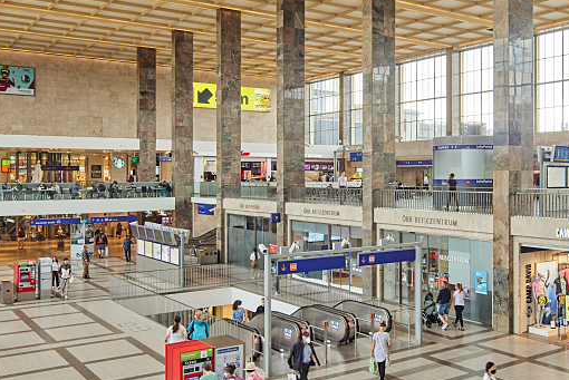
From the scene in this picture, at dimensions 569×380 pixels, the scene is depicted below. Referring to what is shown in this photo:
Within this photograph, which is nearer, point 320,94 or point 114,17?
point 114,17

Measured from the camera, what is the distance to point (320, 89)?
55.9m

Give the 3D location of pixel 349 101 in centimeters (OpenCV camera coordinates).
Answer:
(530, -692, 5289)

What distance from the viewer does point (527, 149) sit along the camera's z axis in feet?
59.7

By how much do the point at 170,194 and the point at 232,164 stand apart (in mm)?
5729

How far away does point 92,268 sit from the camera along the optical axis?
112 feet

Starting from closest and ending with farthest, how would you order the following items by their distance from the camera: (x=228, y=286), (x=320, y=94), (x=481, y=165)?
(x=481, y=165) → (x=228, y=286) → (x=320, y=94)

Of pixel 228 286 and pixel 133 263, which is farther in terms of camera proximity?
pixel 133 263

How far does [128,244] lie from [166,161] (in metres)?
16.2

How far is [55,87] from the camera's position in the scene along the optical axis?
47286 millimetres

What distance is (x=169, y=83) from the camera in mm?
51305

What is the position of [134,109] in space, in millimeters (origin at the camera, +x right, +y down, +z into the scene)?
(-10066, -5652, 50123)

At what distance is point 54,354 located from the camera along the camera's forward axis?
17.5m

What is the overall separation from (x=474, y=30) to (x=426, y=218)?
20.0 metres

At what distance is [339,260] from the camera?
612 inches

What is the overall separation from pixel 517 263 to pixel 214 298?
11.4 metres

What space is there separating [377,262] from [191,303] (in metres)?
9.29

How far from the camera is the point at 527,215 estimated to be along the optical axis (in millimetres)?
17311

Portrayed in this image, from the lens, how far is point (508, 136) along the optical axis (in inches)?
710

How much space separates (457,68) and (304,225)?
20055 millimetres

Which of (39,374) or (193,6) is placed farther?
(193,6)

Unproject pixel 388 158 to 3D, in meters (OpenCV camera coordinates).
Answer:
(3.78, -1.12, 23.78)

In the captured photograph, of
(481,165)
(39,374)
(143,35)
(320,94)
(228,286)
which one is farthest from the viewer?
(320,94)
